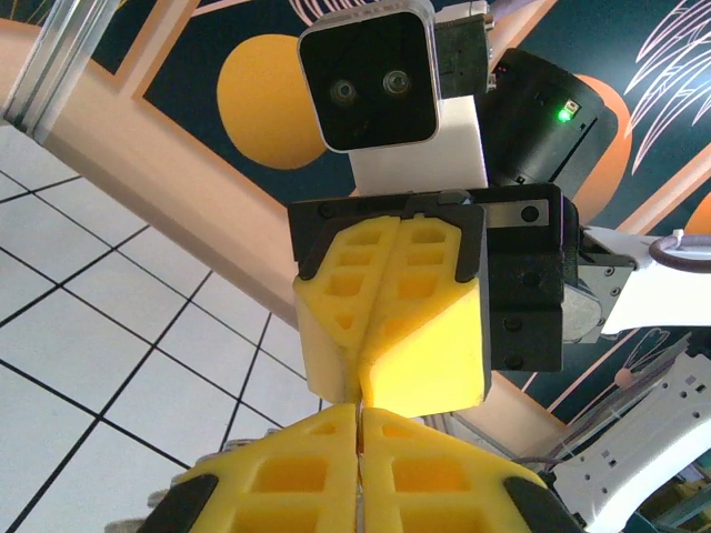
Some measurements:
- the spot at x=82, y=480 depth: 291 mm.
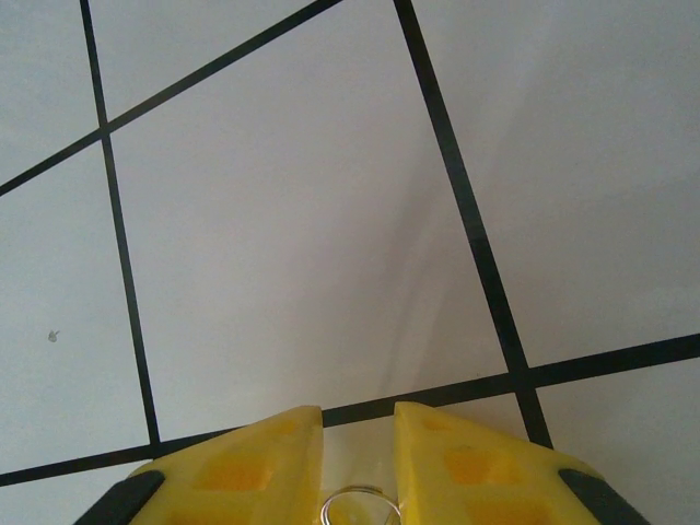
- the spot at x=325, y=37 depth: 109 mm.
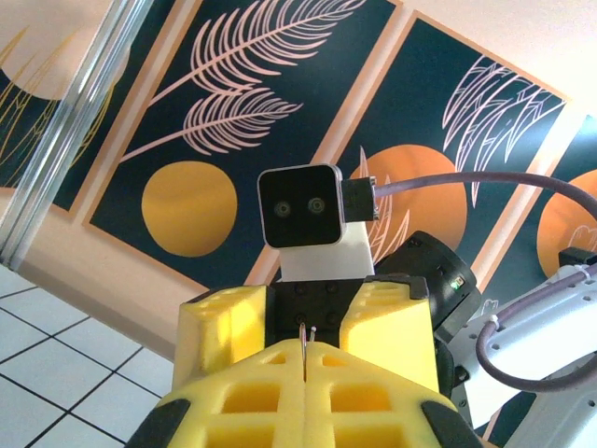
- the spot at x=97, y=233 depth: 683 mm.
